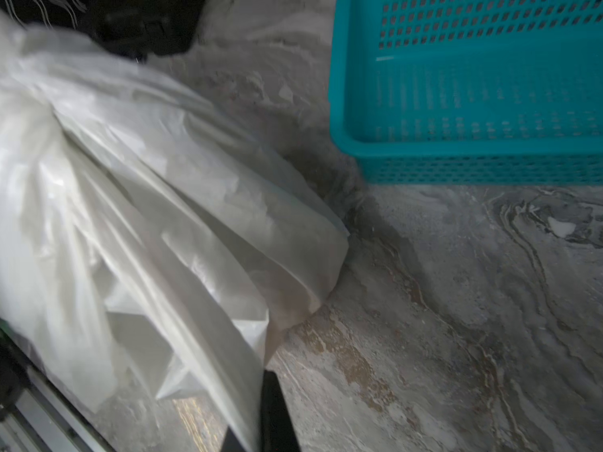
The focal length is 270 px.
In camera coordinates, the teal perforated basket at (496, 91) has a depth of 33.5 centimeters.
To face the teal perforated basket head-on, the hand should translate 28.2 centimeters to the right and 8.9 centimeters up.
